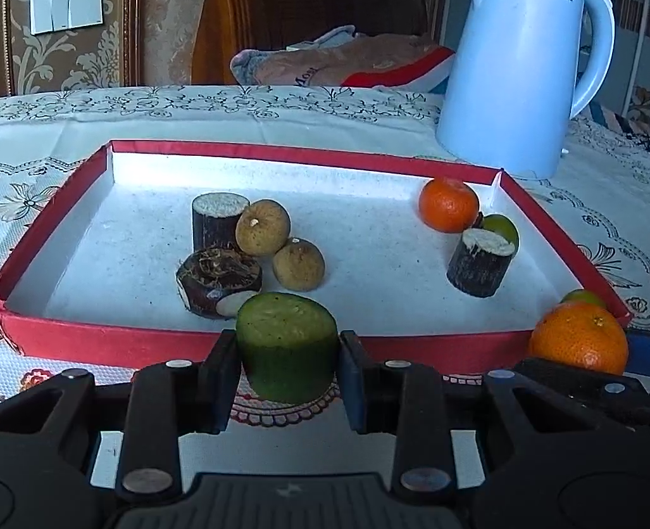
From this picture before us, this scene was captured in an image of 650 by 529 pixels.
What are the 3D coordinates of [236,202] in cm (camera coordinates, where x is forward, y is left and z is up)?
(26.5, 5.0, 3.5)

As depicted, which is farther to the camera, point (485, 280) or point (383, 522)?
point (485, 280)

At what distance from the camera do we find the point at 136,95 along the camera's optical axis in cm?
53.7

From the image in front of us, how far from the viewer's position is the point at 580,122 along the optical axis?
2.508 feet

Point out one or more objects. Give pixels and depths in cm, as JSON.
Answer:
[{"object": "shallow red tray", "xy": [116, 347], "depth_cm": 18.3}]

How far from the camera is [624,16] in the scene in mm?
2657

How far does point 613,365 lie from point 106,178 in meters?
0.329

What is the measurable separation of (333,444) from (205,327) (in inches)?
3.36

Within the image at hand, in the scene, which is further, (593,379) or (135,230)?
(135,230)

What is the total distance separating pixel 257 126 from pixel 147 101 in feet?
0.538

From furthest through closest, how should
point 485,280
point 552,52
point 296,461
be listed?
point 552,52 → point 485,280 → point 296,461

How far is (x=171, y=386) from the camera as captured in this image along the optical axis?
92 mm

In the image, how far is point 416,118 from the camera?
23.08 inches

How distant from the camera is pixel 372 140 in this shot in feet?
1.585

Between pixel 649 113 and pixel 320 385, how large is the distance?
12.493ft

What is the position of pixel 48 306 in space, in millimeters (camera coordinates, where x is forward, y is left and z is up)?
(217, 143, -24)

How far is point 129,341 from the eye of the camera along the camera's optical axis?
0.180 metres

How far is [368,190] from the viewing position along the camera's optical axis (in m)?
0.363
